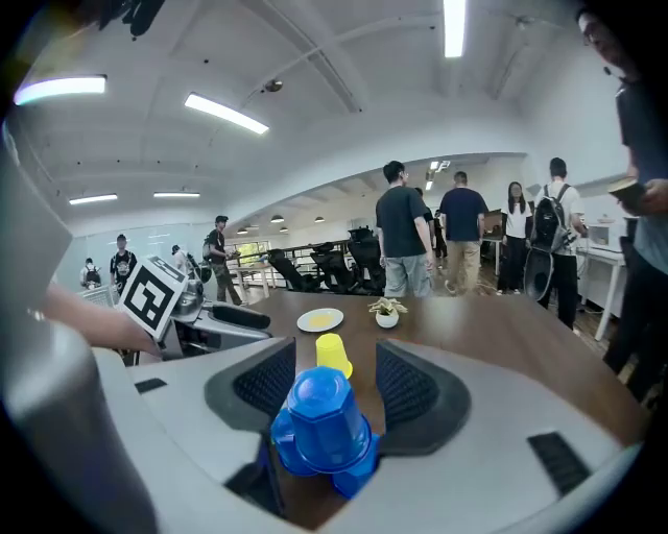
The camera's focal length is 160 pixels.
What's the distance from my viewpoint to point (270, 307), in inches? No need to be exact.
It's roughly 27 in from the lens.
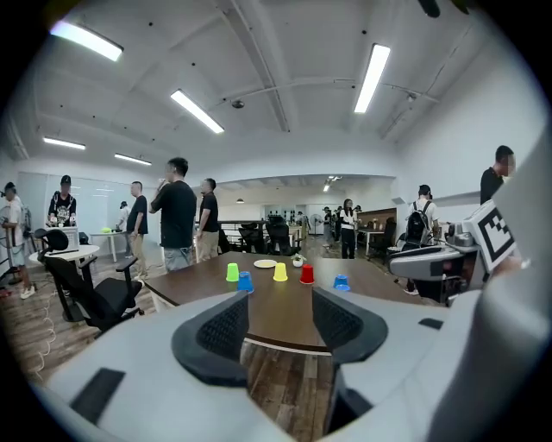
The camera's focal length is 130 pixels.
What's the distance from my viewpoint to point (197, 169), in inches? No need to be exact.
It's roughly 147 in from the lens.
